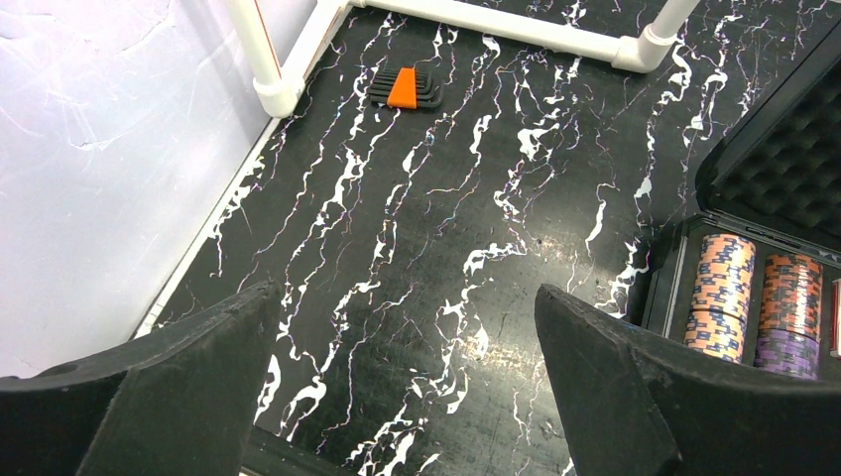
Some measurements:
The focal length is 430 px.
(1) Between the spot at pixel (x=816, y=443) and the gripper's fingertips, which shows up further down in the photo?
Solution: the spot at pixel (x=816, y=443)
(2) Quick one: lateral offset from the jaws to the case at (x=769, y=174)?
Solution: 0.284 meters to the right
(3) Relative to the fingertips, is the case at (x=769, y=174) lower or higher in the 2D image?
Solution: higher
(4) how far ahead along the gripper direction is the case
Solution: 0.174 meters
